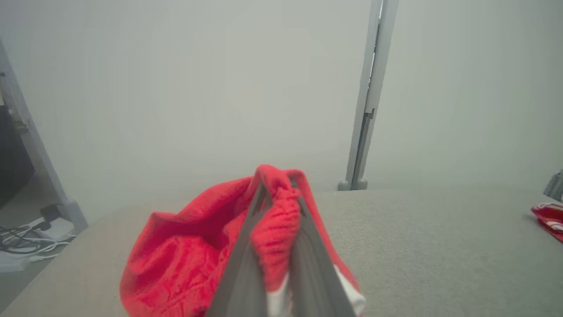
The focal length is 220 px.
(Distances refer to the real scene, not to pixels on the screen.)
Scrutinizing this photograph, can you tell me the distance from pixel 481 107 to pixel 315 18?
25.79 inches

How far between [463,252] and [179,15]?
76.3 cm

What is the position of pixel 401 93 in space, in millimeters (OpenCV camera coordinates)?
(385, -242, 683)

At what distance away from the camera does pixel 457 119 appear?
2.410 ft

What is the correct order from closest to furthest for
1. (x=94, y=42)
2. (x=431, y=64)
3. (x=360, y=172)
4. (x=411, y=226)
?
(x=411, y=226)
(x=94, y=42)
(x=431, y=64)
(x=360, y=172)

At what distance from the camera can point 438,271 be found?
289mm

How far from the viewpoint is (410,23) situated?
592 millimetres

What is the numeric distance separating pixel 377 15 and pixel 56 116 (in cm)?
93.8

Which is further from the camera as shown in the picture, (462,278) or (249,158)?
(249,158)

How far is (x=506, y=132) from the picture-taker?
0.774 metres

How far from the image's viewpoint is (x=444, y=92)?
27.13 inches

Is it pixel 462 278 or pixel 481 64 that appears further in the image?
pixel 481 64

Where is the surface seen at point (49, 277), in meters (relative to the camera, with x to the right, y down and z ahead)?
(-0.346, 0.160, 0.299)

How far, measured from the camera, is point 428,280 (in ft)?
0.909

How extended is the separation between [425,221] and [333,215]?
0.166m

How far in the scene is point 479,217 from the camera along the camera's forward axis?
401 mm

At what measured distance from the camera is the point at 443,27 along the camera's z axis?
1.973 ft

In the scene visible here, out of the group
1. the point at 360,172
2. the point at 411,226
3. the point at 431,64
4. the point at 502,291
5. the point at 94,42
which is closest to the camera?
the point at 502,291

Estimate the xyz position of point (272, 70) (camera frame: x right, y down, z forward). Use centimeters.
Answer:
(-2.7, -28.1, 60.7)

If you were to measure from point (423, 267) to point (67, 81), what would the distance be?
88.6 centimetres

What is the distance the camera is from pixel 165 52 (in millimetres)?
549

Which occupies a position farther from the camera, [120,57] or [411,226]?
[120,57]

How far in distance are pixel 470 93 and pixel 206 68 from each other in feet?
2.781
